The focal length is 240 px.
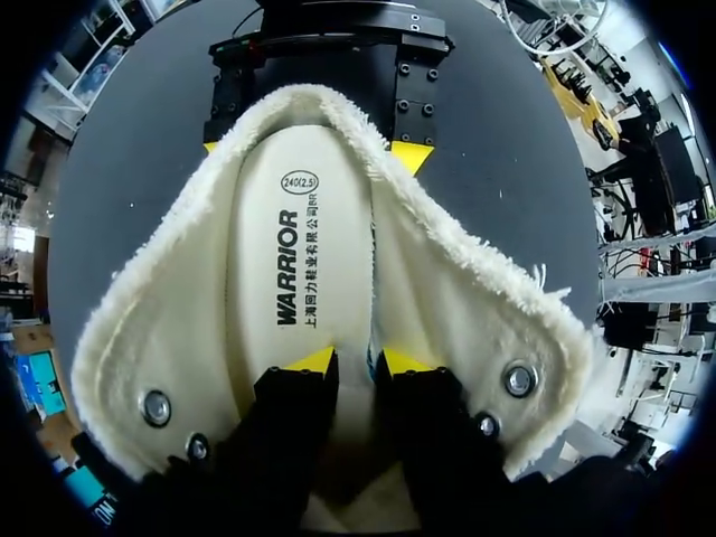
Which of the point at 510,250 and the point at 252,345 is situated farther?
the point at 510,250

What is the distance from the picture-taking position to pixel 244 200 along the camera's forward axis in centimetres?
9.1

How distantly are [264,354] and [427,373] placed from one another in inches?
2.66

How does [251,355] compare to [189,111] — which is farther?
[189,111]

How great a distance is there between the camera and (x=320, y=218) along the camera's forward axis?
0.096 m

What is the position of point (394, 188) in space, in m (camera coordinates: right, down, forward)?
(0.012, -0.027, 0.083)

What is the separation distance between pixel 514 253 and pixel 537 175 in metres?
0.075

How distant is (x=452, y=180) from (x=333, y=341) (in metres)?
0.113

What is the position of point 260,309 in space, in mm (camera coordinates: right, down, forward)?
(-42, 20, 92)

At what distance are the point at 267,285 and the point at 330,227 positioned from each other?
0.036 metres

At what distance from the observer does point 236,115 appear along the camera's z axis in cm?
9.3

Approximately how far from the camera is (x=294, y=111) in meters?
0.087

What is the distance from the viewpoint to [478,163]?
0.438ft

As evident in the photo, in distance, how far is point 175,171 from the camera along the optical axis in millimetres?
116

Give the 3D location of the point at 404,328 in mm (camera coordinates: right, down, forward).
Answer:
(19, 28, 98)

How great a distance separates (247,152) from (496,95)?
0.203m

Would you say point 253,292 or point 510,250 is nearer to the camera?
point 253,292

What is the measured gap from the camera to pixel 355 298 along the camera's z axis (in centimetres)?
9.9

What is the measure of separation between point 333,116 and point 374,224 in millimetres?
50

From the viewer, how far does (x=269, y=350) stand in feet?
0.300

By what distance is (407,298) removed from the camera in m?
0.095
